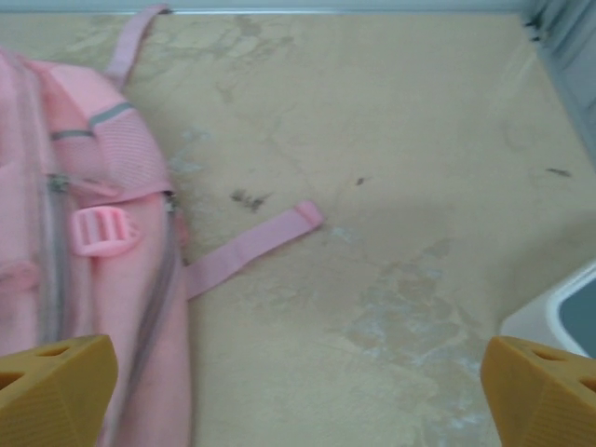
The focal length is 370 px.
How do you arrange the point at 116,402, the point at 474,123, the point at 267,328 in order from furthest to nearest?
the point at 474,123, the point at 267,328, the point at 116,402

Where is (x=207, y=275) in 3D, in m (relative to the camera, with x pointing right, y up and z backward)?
(-0.071, -0.040, -0.278)

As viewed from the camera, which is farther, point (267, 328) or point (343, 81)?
point (343, 81)

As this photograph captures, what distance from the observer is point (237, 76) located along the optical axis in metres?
0.387

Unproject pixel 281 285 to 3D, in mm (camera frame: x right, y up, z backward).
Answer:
(-14, -48, -276)

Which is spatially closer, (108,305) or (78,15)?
(108,305)

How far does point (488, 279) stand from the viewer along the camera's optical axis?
0.916 feet

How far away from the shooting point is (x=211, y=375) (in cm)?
24.4

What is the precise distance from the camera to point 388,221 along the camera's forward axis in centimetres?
30.4

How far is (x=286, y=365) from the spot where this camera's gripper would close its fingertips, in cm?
16.6

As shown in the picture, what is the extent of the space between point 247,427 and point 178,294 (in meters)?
0.096

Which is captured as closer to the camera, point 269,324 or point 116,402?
point 116,402

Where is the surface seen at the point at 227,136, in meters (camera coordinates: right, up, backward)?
(-0.069, 0.082, -0.346)

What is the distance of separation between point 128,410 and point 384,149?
0.284 m

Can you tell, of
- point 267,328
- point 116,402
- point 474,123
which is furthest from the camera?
point 474,123

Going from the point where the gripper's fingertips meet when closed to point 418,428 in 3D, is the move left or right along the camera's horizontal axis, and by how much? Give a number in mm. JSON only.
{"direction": "right", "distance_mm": 75}

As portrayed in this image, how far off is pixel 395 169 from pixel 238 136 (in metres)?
0.149

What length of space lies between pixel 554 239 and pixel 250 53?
351 millimetres

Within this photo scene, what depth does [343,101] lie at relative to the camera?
371 mm

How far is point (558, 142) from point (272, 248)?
11.63 inches

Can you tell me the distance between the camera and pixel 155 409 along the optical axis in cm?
21.0

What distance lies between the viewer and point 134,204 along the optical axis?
260 millimetres

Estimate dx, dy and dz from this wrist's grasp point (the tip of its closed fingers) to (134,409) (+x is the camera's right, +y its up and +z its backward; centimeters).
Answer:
(-9.6, -7.1, -11.3)

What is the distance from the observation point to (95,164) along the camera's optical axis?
277 millimetres

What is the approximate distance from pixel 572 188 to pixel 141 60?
45.0 cm

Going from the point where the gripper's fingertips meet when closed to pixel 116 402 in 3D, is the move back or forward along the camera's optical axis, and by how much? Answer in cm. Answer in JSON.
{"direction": "forward", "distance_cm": 9.5}

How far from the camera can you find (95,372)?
0.087m
